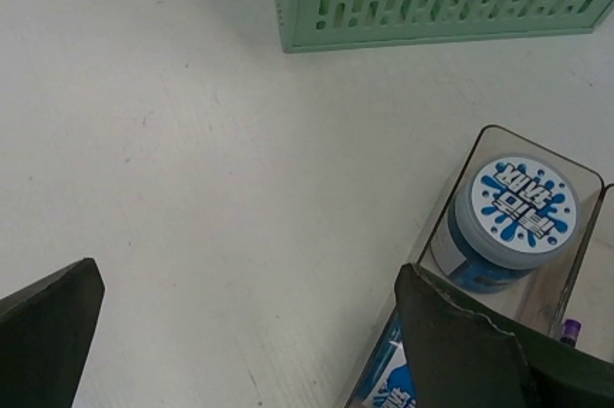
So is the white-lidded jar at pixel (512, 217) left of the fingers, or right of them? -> right
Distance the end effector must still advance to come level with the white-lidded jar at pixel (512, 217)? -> 108 millimeters
